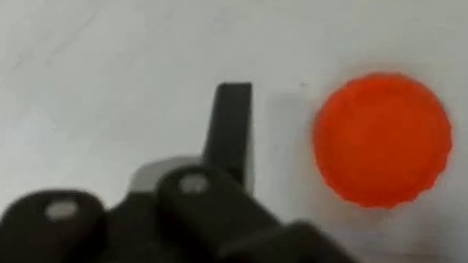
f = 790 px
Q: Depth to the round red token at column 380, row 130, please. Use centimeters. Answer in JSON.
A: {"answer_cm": 18.1}
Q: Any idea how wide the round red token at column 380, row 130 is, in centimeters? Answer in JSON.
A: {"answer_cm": 3.2}
